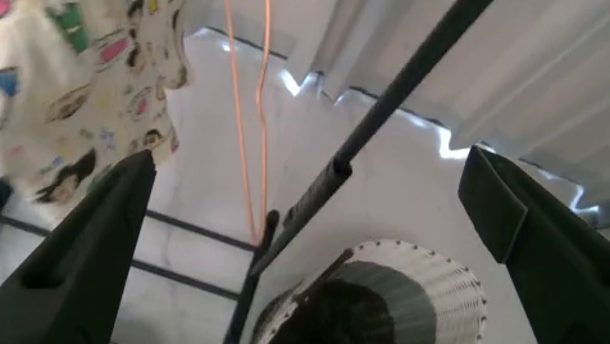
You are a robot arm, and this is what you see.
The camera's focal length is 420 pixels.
Looking at this photo, what's the depth of the spot at (564, 17)? Answer in a sentence. -> Its depth is about 1.05 m.
I'd like the distance from the camera to the spot at (486, 80). Answer in a sentence. -> It's roughly 1.31 m from the lens.
Which of the two, the spot at (283, 98) or the spot at (424, 17), is further from the camera? Tell me briefly. -> The spot at (283, 98), by depth.
